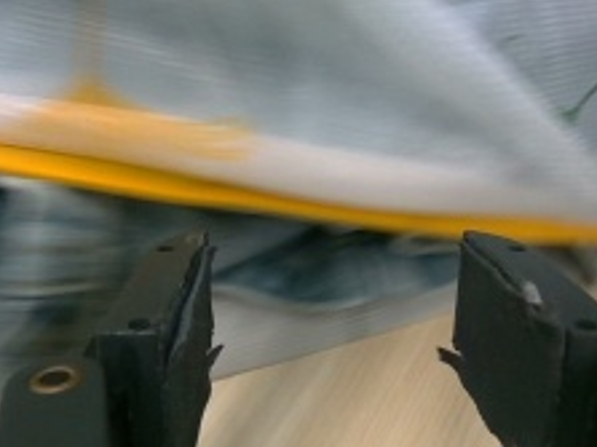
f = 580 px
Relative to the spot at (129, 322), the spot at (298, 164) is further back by 5.4 cm.
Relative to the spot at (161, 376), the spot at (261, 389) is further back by 7.9 cm.
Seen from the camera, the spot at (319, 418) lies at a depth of 14.8 cm.
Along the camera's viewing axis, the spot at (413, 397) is 15.3 cm out.
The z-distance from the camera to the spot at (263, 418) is 14.7 cm.
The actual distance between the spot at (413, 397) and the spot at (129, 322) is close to 10.1 cm.
